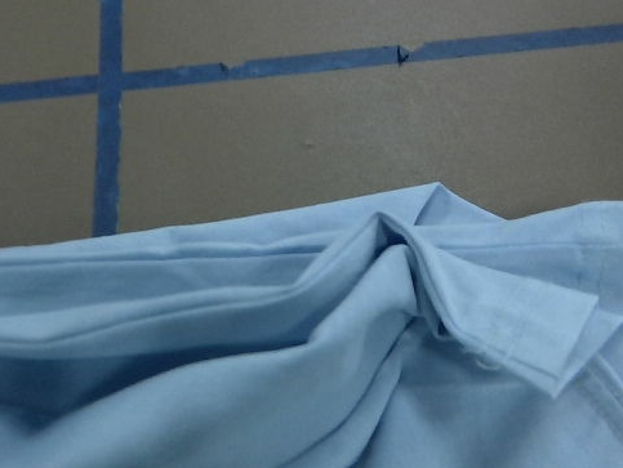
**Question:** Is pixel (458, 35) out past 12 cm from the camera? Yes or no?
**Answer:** yes

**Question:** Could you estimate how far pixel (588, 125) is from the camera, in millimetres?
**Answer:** 244 mm

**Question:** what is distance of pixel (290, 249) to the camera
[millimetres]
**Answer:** 212 mm

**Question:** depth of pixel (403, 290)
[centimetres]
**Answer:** 19.3 cm

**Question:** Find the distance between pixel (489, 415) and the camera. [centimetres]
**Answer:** 19.2 cm

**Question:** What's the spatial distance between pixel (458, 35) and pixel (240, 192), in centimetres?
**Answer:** 12.2 cm

